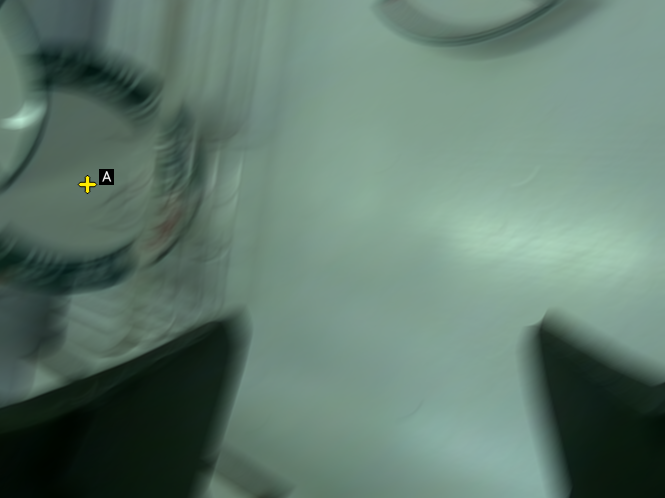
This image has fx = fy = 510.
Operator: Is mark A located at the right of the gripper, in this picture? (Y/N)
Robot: N.
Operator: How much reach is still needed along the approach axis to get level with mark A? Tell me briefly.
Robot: 0.247 m forward.
